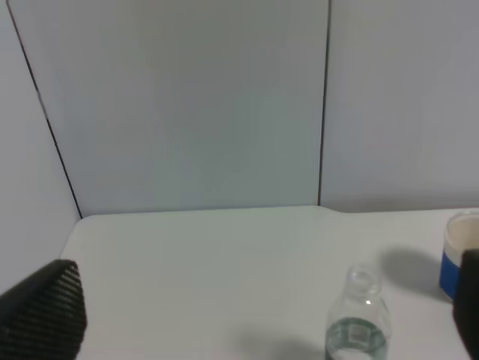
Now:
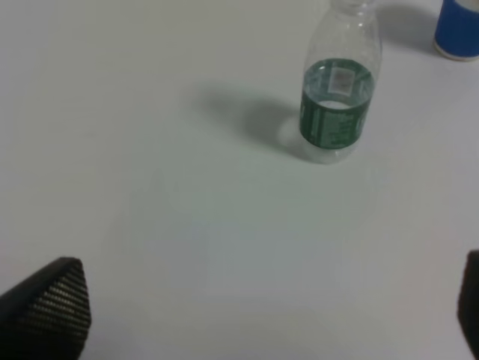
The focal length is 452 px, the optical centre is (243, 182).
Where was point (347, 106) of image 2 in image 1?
out of view
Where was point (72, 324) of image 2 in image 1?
on the gripper
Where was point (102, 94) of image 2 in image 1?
[138, 338]
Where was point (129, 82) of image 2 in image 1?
[163, 325]
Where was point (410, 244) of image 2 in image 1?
out of view
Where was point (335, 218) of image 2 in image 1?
out of view
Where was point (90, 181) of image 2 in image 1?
out of view
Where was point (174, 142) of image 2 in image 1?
out of view
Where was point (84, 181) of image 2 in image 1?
out of view
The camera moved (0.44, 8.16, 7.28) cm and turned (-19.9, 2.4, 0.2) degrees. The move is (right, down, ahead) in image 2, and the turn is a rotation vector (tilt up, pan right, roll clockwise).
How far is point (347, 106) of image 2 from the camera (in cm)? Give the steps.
In image 1: out of view, so can't triangulate
Depth by eye ~ 36.1 cm
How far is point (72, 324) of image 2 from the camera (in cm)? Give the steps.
In image 1: it moves with the camera, so can't triangulate
Depth by eye ~ 9.7 cm
